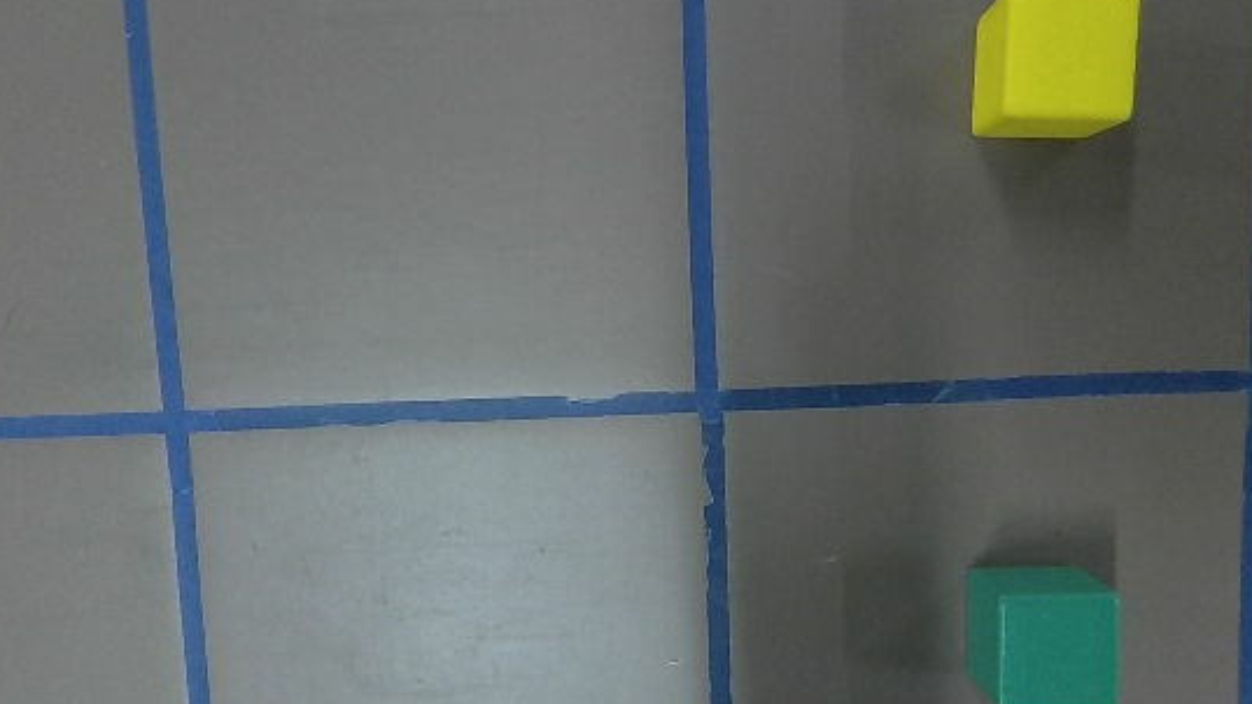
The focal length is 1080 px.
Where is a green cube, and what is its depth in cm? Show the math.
Location: (1043, 623)
Edge pixels: (966, 638), (1120, 638)
Span in the image = 1120 - 966 = 154 px
Actual span: about 6.4 cm
Depth = focal length * actual span / span in the image = 1080 * 6.4 / 154 = 44.9 cm
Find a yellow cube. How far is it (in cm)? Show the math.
Location: (1057, 45)
Edge pixels: (979, 59), (1135, 63)
Span in the image = sqrt((1135 - 979)^2 + (63 - 59)^2) = 156 px
Actual span: about 5.9 cm
Depth = focal length * actual span / span in the image = 1080 * 5.9 / 156 = 40.8 cm
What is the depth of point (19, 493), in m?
0.491
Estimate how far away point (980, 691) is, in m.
0.494
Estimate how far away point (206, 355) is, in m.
0.482
